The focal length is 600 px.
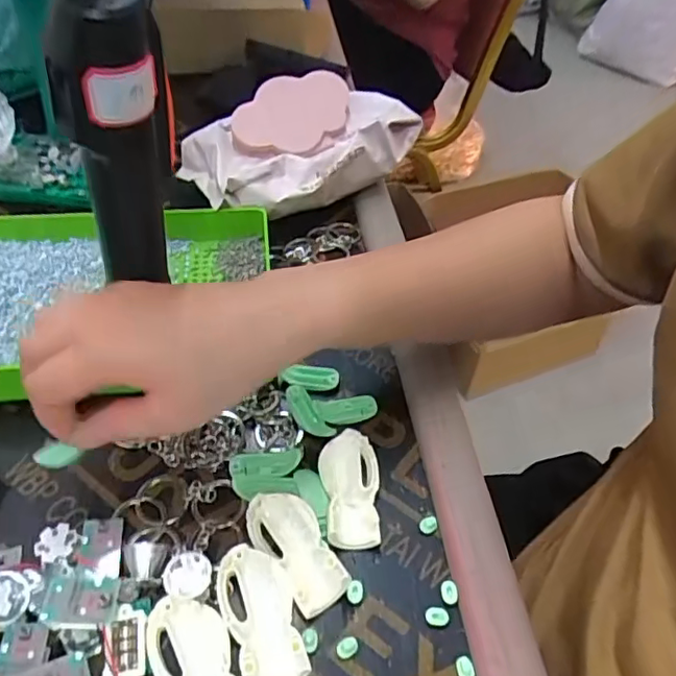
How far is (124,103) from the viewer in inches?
9.56

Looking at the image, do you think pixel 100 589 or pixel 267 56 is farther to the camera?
pixel 267 56

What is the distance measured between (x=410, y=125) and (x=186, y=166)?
0.632 feet

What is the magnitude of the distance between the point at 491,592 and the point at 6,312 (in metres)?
0.344

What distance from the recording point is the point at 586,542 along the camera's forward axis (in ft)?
1.205

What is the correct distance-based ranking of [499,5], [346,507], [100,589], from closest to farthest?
[100,589]
[346,507]
[499,5]

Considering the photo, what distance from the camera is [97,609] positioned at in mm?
266

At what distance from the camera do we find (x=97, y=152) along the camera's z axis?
25.5 centimetres

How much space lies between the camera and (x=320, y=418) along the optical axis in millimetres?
370

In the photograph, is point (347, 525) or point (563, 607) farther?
point (563, 607)

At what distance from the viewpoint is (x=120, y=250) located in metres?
0.306

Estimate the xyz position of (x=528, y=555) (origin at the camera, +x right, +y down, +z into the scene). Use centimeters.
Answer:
(12.8, 14.6, 40.4)

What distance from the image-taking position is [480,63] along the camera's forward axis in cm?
123.1

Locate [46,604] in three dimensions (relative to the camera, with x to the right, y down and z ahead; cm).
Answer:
(-13.0, 11.9, 26.8)

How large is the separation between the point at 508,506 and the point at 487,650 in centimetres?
29.3

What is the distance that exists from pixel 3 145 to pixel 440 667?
19.08 inches

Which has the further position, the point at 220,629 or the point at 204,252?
the point at 204,252

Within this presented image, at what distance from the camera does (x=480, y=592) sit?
0.296 meters

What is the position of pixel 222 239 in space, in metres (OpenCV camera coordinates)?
(-0.089, -0.077, 0.467)

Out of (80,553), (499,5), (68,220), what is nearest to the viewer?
(80,553)

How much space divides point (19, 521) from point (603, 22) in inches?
99.47

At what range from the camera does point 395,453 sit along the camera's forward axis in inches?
14.40

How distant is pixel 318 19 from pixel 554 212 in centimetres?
43.9
